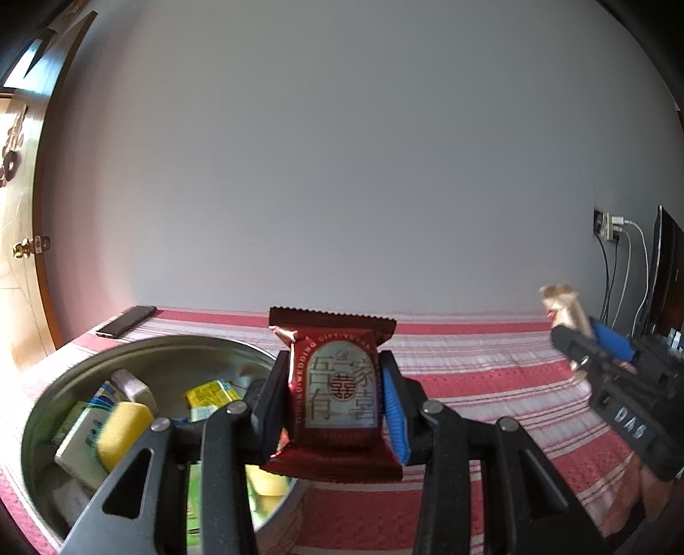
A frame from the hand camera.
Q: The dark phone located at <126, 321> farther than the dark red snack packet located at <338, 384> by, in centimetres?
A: 32.2
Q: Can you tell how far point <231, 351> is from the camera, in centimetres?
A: 24.7
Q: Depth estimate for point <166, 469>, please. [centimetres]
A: 4.7
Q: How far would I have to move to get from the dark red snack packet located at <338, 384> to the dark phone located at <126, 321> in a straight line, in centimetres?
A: 53.6
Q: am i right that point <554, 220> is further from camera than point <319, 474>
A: Yes
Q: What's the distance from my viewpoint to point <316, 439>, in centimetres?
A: 8.2
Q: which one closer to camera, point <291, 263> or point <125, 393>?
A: point <125, 393>
